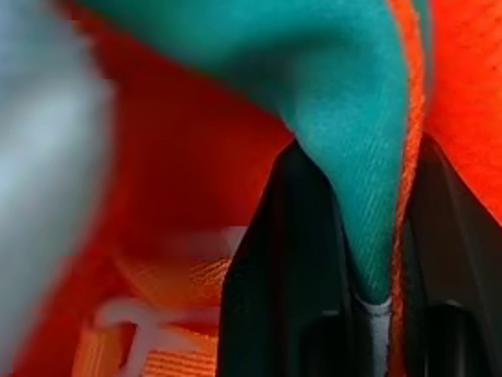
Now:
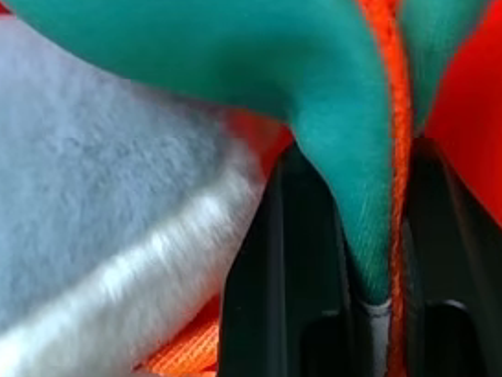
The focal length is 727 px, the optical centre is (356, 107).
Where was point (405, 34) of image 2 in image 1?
moved
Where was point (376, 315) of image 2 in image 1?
moved
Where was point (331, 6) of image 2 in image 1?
moved
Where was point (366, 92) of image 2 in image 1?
moved
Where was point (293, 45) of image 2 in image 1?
moved
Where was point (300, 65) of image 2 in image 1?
moved
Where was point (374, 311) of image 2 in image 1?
moved
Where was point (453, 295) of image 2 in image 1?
on the gripper
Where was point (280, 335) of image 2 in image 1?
on the gripper
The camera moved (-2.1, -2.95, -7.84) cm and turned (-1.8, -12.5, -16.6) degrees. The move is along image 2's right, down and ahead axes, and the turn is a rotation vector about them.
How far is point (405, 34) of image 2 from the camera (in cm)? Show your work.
In image 1: it moved, so can't triangulate
Depth ≈ 9.7 cm
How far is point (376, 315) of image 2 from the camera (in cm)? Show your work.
In image 1: it moved, so can't triangulate
Depth ≈ 10.4 cm
